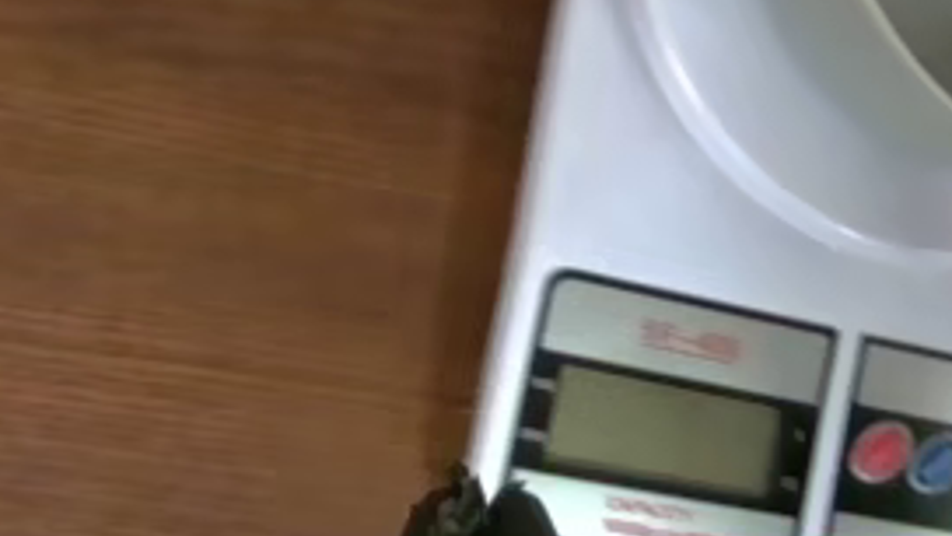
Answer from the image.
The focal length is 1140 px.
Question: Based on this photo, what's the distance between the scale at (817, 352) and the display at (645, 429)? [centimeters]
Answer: 4.3

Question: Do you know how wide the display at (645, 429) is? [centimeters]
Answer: 2.0

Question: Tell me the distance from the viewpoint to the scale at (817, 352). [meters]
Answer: 0.250

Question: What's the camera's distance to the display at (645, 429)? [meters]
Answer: 0.239

